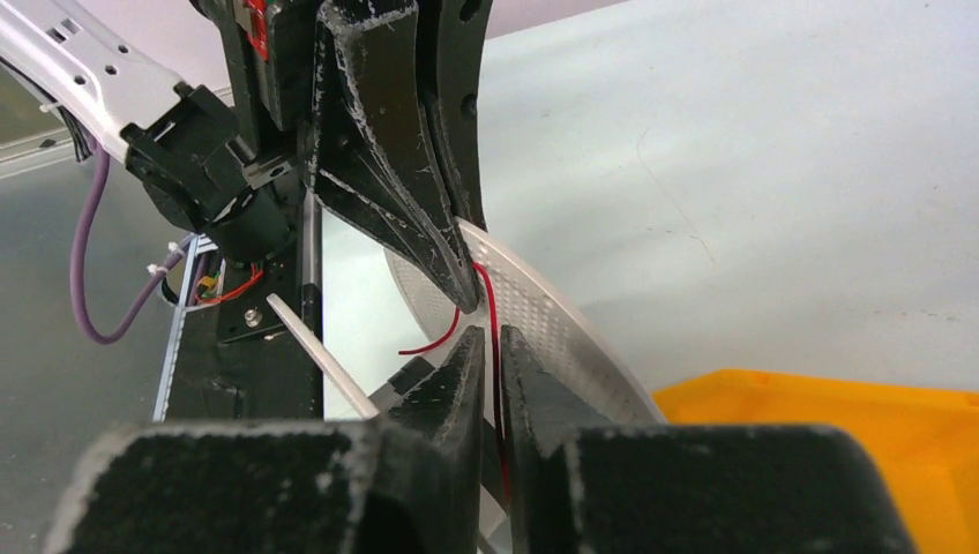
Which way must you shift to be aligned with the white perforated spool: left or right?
right
